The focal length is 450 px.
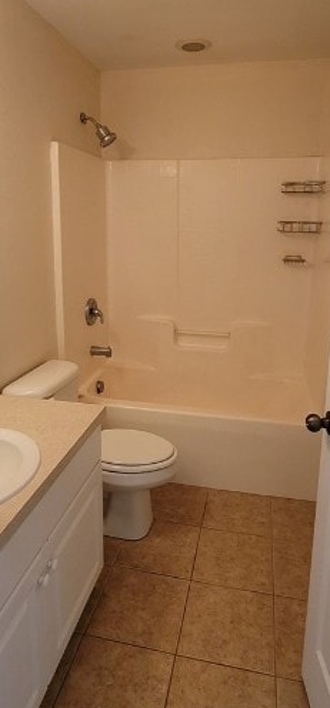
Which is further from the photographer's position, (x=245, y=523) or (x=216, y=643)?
(x=245, y=523)

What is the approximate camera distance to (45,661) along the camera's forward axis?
51.4 inches

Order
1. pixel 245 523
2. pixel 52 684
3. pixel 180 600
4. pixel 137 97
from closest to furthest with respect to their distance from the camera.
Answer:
pixel 52 684
pixel 180 600
pixel 245 523
pixel 137 97

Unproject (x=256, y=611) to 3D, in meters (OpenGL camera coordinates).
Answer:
(0.34, -0.93, -1.78)

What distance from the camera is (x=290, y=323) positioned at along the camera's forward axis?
115 inches

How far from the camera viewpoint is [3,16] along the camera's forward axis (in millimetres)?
1590

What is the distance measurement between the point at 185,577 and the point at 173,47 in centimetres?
256

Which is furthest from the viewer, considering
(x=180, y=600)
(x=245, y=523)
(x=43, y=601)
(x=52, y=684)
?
(x=245, y=523)

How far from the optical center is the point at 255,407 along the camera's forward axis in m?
2.99

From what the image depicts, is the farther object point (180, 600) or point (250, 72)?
point (250, 72)

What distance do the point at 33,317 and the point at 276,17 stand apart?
176cm

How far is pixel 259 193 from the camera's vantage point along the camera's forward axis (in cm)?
273

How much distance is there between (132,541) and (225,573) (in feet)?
1.41

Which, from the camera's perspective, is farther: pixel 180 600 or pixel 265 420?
pixel 265 420

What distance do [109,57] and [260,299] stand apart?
1.71 m

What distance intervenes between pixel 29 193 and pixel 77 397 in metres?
1.06

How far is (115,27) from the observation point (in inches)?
79.1

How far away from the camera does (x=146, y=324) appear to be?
312 cm

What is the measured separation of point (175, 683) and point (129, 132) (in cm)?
276

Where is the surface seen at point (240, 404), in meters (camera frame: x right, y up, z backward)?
(0.50, -0.31, -3.05)

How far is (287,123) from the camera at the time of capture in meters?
2.56

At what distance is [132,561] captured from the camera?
6.56ft

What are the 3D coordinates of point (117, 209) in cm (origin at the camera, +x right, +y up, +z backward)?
(-32, 98, -295)
